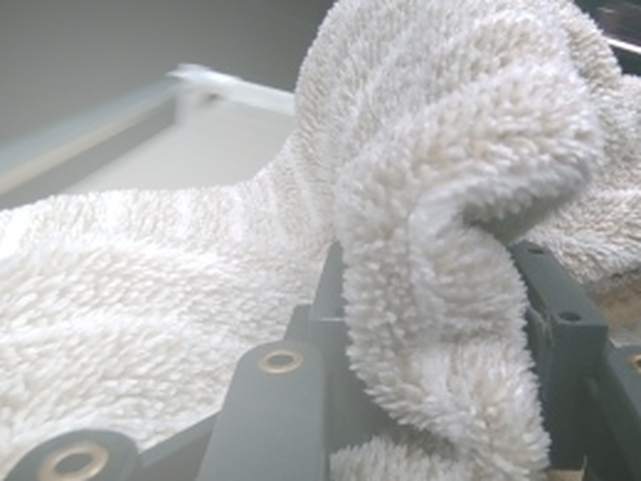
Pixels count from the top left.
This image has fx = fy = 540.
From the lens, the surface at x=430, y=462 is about 2.9 inches away.
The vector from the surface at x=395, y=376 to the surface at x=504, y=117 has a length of 1.5 inches.
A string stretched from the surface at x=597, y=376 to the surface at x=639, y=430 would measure 0.6 inches.
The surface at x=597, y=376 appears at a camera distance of 2.8 inches.
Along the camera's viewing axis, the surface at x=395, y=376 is 3.0 inches out.
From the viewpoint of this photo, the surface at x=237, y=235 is 6.0 inches away.
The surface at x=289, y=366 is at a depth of 3.0 inches.
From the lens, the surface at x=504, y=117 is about 2.8 inches away.
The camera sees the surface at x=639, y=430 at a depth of 2.2 inches.
